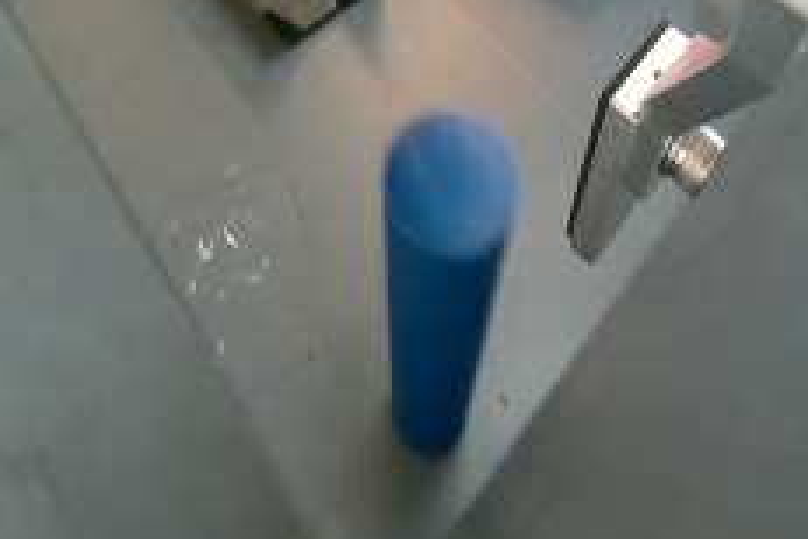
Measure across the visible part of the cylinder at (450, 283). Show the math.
Real span: about 3.3 cm
Opposite edges: (390, 283), (494, 283)
Span in pixels = 494 - 390 = 104 px
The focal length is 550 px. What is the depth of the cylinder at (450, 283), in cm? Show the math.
Distance from the camera = focal length * real span / span in pixels = 550 * 3.3 / 104 = 17.5 cm
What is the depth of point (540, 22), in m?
0.41
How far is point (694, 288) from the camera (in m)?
0.28
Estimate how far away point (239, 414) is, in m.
0.28
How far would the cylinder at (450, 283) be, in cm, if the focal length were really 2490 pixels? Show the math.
Distance from the camera = focal length * real span / span in pixels = 2490 * 3.3 / 104 = 79.0 cm
